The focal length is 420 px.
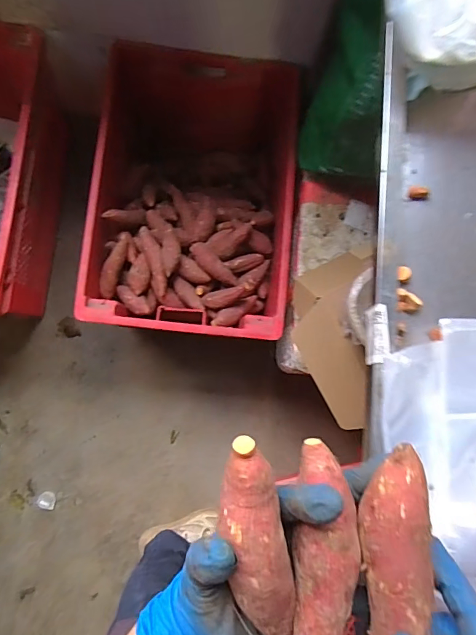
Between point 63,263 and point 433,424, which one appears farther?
point 63,263

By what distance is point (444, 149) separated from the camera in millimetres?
404

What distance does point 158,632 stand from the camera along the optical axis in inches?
10.42

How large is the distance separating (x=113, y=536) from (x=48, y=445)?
0.931ft

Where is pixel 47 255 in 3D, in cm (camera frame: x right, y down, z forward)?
(-50.3, -16.4, 110.3)

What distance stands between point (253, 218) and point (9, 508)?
36.75 inches

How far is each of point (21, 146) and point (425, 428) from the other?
91.7 centimetres

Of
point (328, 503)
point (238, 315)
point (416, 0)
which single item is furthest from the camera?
point (238, 315)

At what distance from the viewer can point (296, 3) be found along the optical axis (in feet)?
2.521

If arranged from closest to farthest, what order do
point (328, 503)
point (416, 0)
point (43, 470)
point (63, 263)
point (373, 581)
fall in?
point (328, 503)
point (373, 581)
point (416, 0)
point (43, 470)
point (63, 263)

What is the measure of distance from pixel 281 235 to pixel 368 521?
72.2 centimetres

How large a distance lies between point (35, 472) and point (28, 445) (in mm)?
69

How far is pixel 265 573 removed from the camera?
0.226 metres

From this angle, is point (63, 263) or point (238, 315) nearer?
point (238, 315)

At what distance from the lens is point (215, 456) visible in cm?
113.7

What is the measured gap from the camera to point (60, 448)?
1.063 metres

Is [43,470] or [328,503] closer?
[328,503]

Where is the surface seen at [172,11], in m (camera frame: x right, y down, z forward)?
(-0.134, -0.625, 0.856)

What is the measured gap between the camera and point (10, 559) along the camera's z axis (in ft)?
3.339

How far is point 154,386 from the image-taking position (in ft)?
3.649

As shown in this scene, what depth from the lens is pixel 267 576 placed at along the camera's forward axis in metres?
0.226

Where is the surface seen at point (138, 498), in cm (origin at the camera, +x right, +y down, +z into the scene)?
(-25.7, 46.6, 107.7)

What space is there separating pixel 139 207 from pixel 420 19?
2.552 ft
